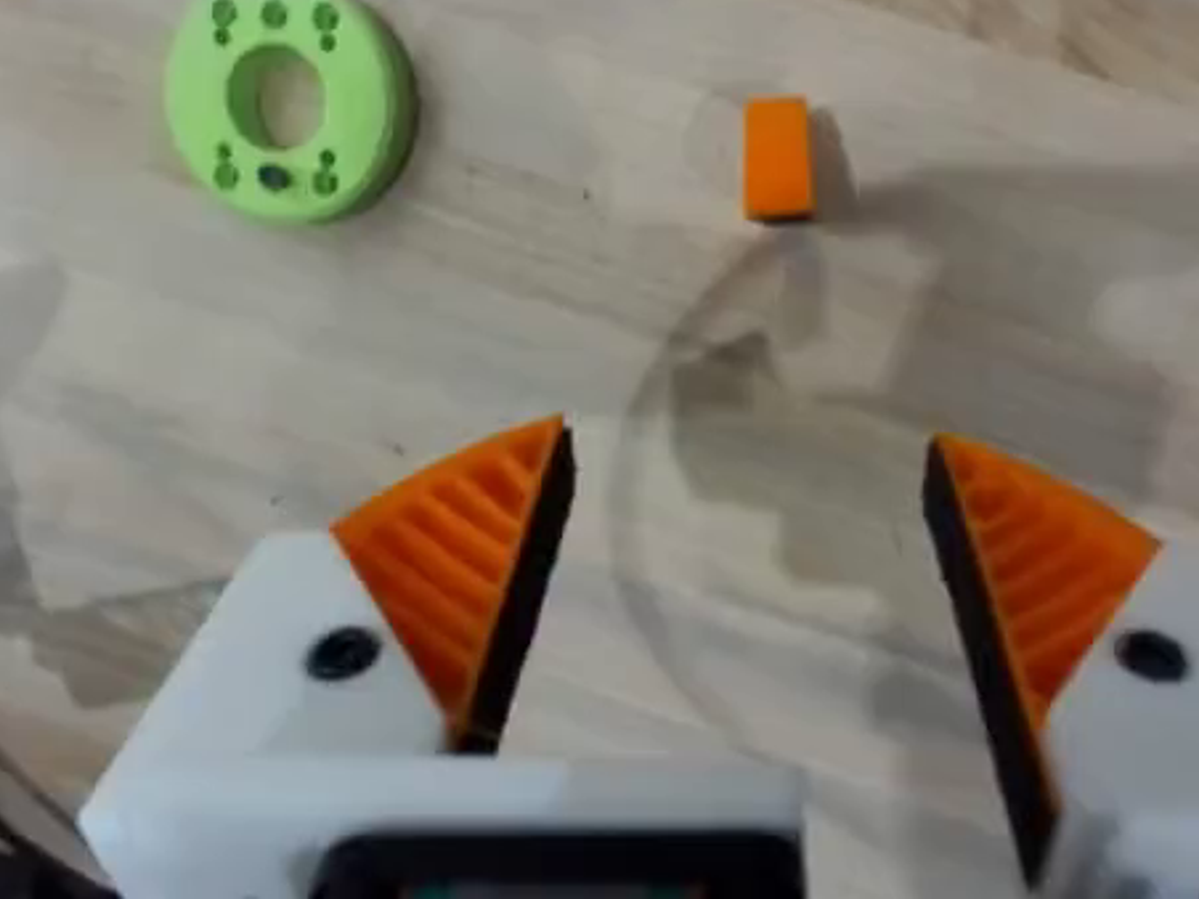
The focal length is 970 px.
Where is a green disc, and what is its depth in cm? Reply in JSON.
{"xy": [261, 19], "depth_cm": 34.7}
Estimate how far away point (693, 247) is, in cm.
36.4
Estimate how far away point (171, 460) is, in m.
0.399
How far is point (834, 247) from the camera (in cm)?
35.9
